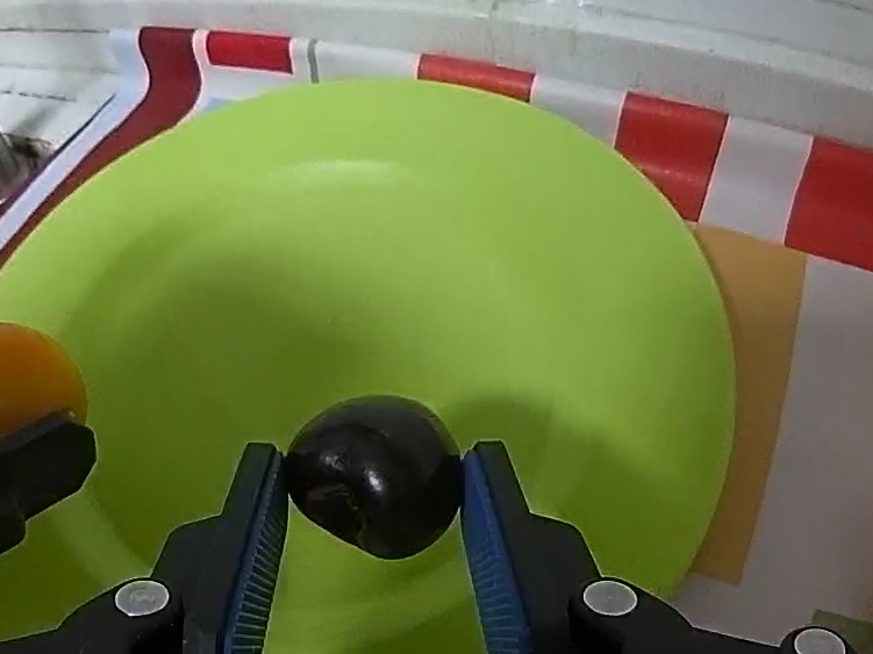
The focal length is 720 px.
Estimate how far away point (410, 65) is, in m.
0.247
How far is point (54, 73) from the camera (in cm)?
34.8
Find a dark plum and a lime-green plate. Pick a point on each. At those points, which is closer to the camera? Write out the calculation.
Dark plum: at (378, 469), depth ≈ 10.9 cm
Lime-green plate: at (363, 215), depth ≈ 22.2 cm
Depths: 10.9 < 22.2
Closer: dark plum
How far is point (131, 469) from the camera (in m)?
0.179
